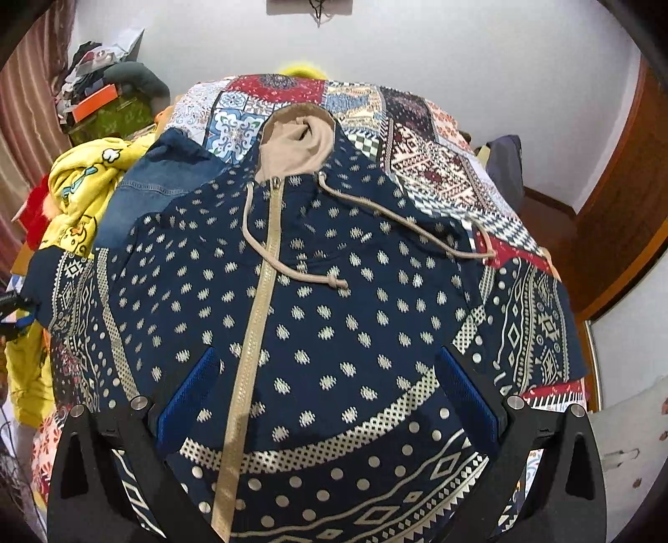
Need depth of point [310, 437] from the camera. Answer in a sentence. It's roughly 5.7 in from the lens.
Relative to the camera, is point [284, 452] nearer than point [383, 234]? Yes.
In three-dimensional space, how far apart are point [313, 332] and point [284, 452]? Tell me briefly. Looks like 3.7 in.
